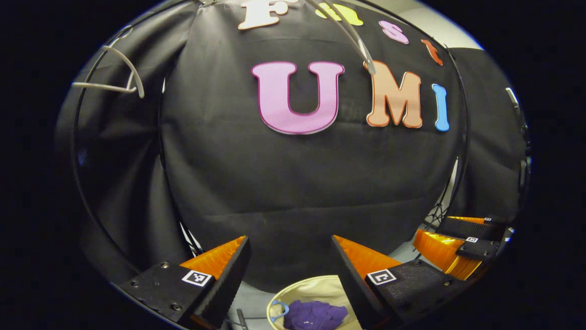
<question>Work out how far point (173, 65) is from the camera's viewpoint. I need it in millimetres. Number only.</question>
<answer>355</answer>
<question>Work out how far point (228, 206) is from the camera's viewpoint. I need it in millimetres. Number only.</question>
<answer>518</answer>
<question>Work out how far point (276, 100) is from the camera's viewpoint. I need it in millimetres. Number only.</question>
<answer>472</answer>
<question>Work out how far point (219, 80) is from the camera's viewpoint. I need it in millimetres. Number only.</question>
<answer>436</answer>
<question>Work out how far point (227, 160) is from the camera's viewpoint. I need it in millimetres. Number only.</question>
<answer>484</answer>
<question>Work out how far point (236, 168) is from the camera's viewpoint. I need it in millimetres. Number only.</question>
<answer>496</answer>
